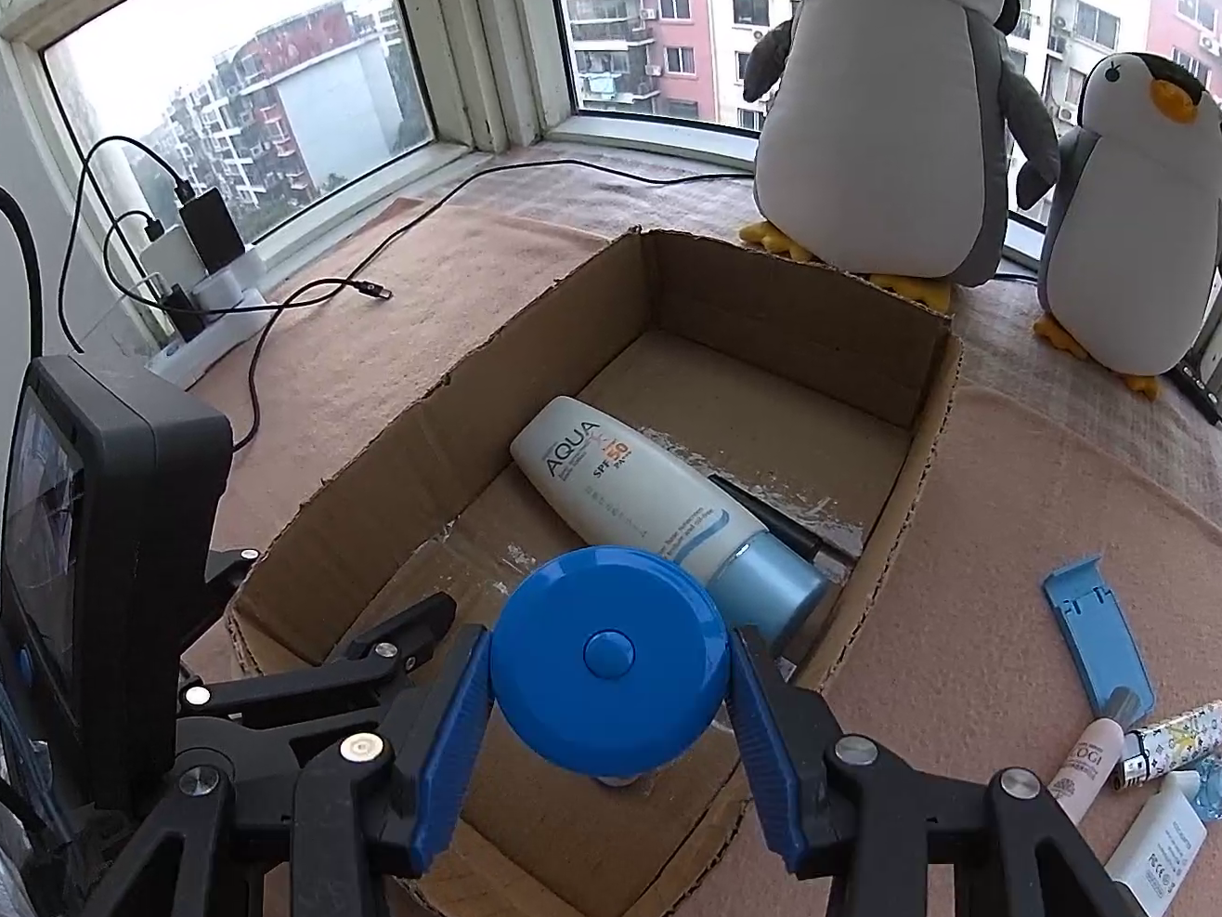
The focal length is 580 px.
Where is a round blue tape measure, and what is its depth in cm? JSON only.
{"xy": [606, 648], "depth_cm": 10.5}
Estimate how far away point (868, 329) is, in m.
0.226
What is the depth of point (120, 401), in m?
0.071
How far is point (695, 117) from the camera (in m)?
0.471
